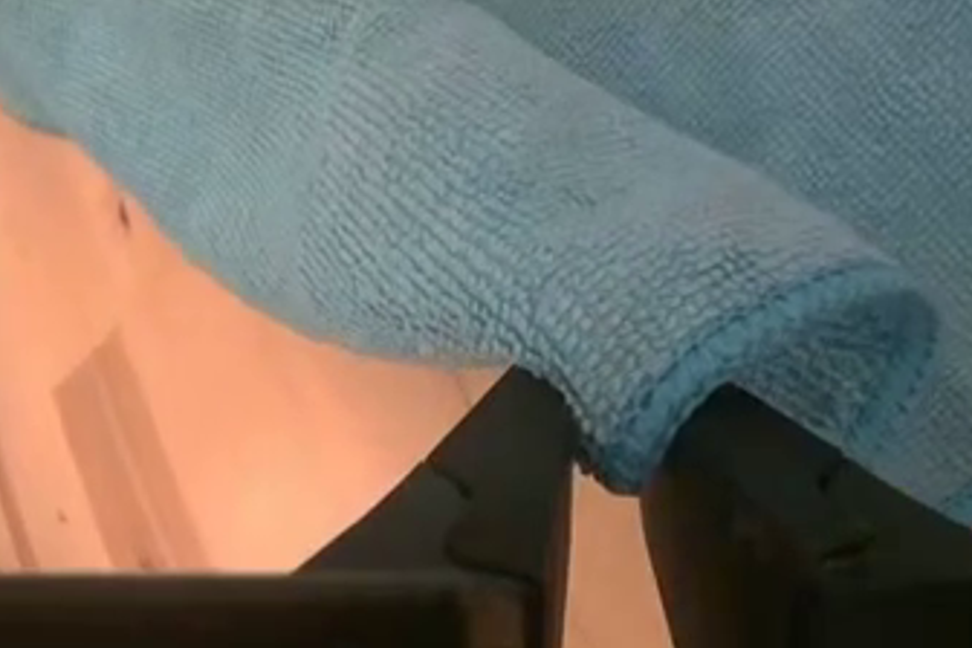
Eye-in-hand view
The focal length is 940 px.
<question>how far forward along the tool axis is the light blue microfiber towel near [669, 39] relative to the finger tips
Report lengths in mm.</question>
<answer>~70 millimeters.</answer>
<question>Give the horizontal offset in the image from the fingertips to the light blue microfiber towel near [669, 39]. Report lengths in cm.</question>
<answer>Right 1.7 centimeters.</answer>
